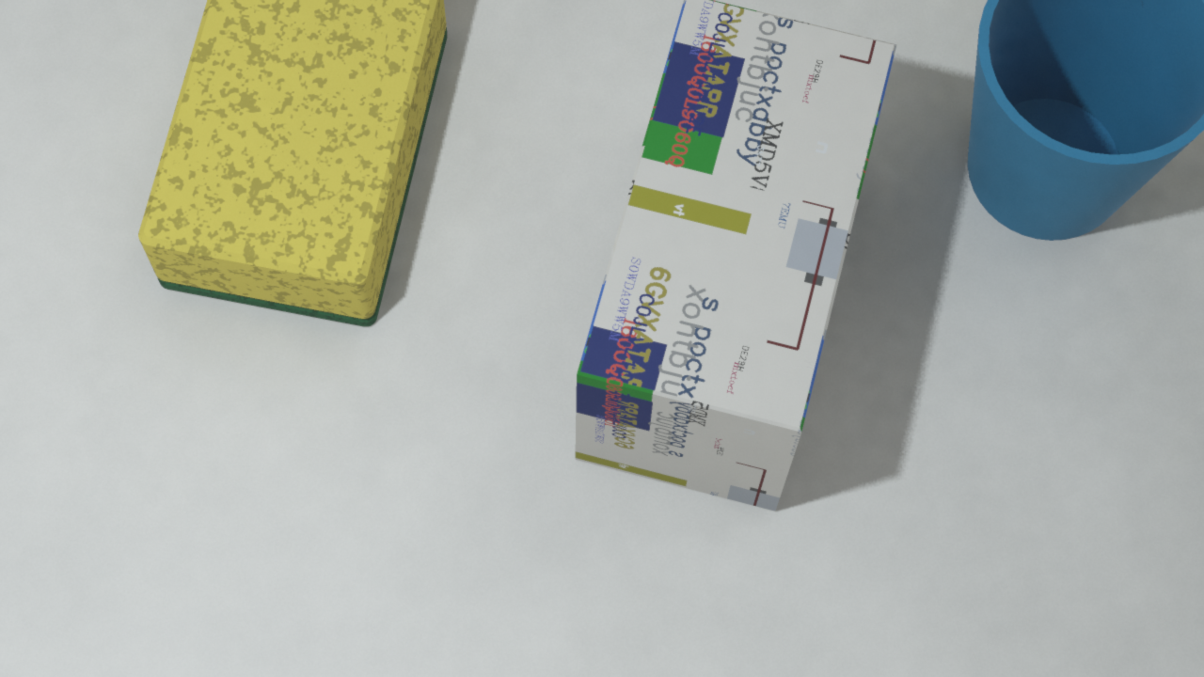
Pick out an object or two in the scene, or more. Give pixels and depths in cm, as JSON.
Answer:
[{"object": "cup", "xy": [1083, 102], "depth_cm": 69.0}]

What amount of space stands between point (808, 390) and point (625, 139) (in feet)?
0.471

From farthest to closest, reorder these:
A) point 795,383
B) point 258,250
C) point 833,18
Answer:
point 833,18
point 258,250
point 795,383

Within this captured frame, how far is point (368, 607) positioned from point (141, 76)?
0.190 meters

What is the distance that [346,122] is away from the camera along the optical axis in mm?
649

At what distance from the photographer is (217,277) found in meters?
0.651

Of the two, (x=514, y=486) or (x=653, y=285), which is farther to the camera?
(x=514, y=486)

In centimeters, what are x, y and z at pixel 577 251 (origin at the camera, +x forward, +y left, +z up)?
(67.7, 0.8, 2.7)

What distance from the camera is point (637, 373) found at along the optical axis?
1.904 feet

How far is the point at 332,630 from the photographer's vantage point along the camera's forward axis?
0.634 meters

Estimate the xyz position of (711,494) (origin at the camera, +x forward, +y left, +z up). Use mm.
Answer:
(649, -33, -46)

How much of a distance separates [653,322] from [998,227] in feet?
0.493

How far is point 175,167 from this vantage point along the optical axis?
0.643 m

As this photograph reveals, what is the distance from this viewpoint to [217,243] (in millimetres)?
635

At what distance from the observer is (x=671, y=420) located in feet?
1.955

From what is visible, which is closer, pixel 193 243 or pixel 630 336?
pixel 630 336

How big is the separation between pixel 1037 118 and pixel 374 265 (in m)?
0.217

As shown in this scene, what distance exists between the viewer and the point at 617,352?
0.583 m
